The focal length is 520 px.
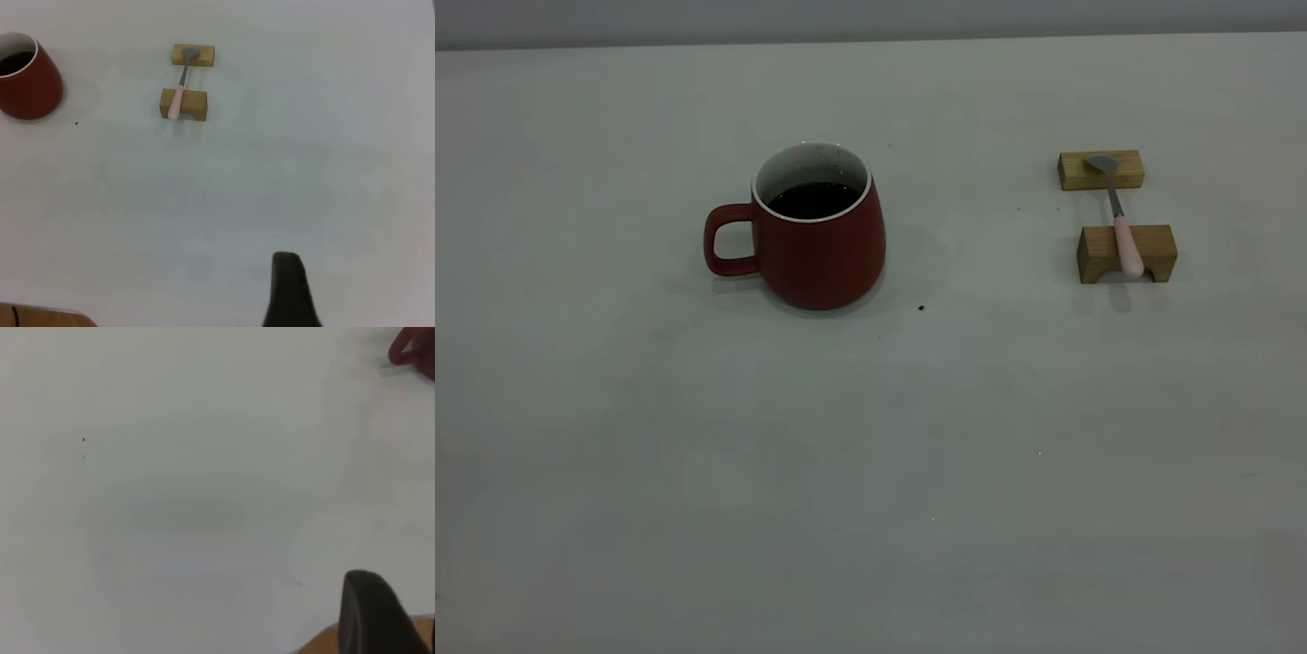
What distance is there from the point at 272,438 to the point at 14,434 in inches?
10.60

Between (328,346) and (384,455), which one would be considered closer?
(384,455)

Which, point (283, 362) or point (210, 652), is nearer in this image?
point (210, 652)

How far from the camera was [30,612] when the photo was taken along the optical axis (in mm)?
462

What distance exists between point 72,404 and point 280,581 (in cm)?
29.0

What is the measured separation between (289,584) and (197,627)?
0.091m

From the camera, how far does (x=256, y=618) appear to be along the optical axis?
18.08 inches

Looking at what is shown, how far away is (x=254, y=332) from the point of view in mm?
602

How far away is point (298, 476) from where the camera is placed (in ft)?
1.707

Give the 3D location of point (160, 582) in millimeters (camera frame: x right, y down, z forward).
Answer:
(-53, 84, 474)

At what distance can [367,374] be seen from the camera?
576mm

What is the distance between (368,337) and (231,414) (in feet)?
0.620

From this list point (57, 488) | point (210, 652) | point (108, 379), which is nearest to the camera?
point (210, 652)

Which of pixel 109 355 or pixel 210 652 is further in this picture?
pixel 109 355

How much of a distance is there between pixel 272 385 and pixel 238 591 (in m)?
0.233

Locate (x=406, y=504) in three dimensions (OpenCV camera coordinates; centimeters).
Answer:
(18.4, 1.4, 50.7)

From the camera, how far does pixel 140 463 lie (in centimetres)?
52.7

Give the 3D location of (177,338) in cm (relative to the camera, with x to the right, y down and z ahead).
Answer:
(-4.6, -17.6, 59.9)

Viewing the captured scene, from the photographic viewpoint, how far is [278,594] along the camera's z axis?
0.469 m

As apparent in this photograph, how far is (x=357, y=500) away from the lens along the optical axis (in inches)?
20.03

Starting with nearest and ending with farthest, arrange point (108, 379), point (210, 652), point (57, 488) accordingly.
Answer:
1. point (210, 652)
2. point (57, 488)
3. point (108, 379)

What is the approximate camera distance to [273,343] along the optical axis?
595 millimetres

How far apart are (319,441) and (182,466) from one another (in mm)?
144
